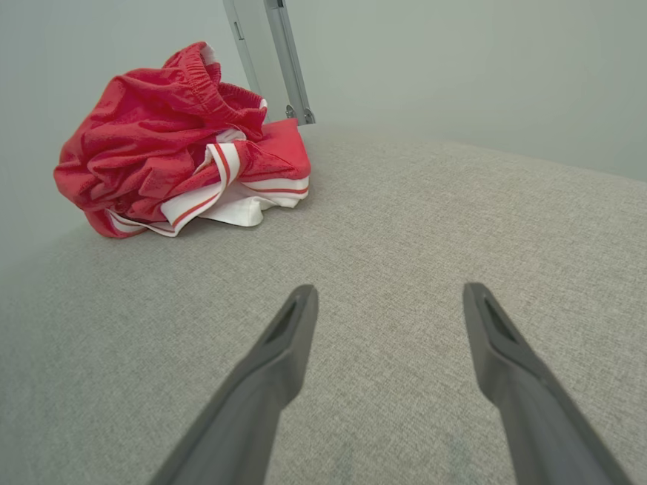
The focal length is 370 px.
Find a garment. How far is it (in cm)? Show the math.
Location: (173, 158)
Endpoints: (70, 199), (264, 117)
Size in pixels = sqrt((264 - 70)^2 + (199 - 117)^2) = 211 px
Actual size ≈ 18.3 cm
Depth = focal length * actual size / size in pixels = 370 * 18.3 / 211 = 32.1 cm
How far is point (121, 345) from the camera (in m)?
0.239
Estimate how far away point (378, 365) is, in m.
0.193
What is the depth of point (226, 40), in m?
0.789
